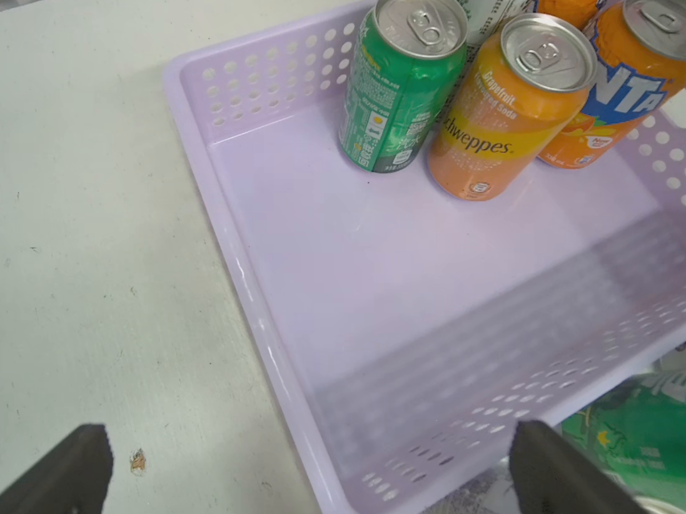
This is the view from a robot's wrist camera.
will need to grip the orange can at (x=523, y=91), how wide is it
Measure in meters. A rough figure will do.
about 0.06 m
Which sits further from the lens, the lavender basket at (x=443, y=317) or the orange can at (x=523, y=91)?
the lavender basket
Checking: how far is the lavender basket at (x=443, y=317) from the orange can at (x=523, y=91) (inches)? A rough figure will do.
about 6 in
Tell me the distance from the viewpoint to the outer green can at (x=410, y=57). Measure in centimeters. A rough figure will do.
about 24 cm
